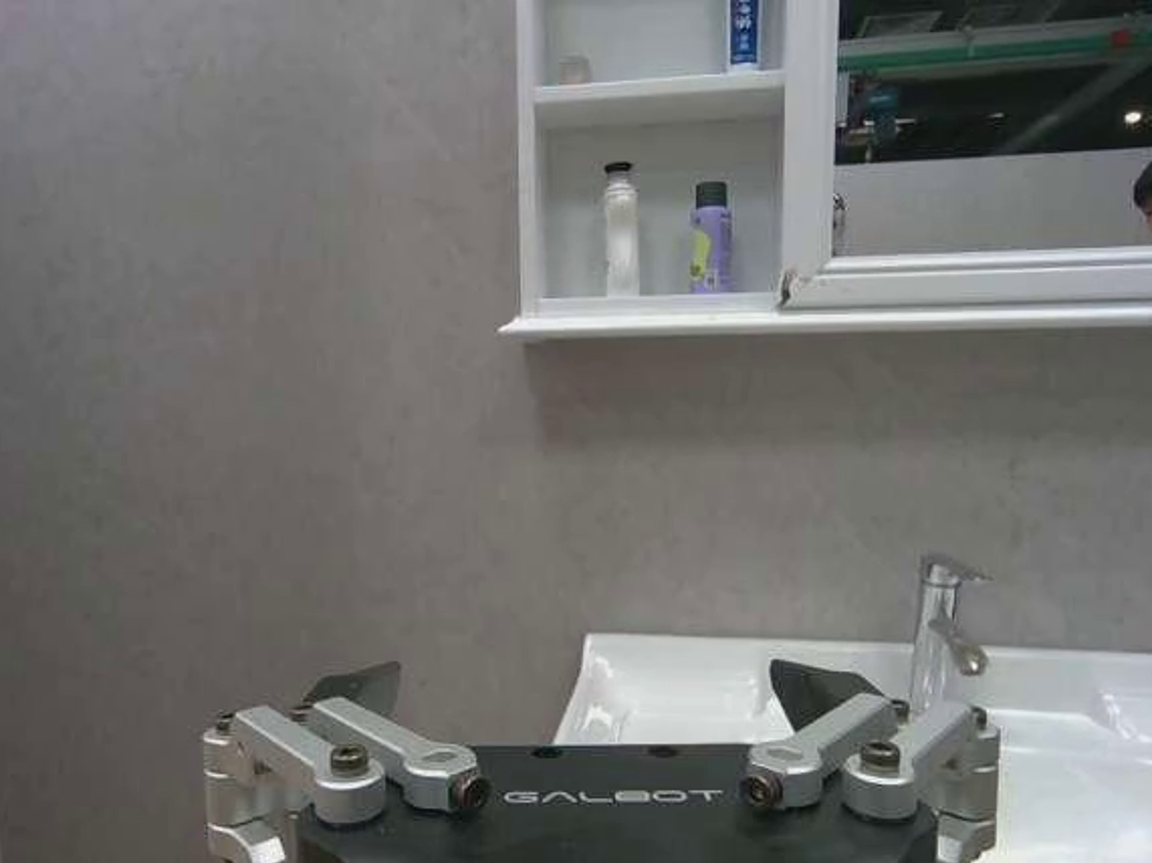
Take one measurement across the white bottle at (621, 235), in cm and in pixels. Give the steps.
Physical size ~ 14.2 cm
Opposite edges: (618, 162), (624, 295)
Size in the image = sqrt((624 - 618)**2 + (295 - 162)**2) = 133 px
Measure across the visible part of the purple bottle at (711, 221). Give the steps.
Physical size ~ 11.3 cm
Opposite edges: (711, 182), (711, 291)
Size in the image = 291 - 182 = 109 px
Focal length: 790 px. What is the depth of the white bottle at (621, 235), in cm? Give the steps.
Depth = focal length * physical size / size in the image = 790 * 14.2 / 133 = 84.3 cm
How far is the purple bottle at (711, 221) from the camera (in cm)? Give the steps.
Depth = focal length * physical size / size in the image = 790 * 11.3 / 109 = 81.9 cm
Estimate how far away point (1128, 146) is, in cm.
75.3
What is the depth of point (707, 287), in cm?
83.2
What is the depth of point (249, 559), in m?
1.043
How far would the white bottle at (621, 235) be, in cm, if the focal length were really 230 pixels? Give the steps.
Depth = focal length * physical size / size in the image = 230 * 14.2 / 133 = 24.6 cm
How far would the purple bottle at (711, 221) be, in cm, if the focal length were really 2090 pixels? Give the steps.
Depth = focal length * physical size / size in the image = 2090 * 11.3 / 109 = 216.7 cm
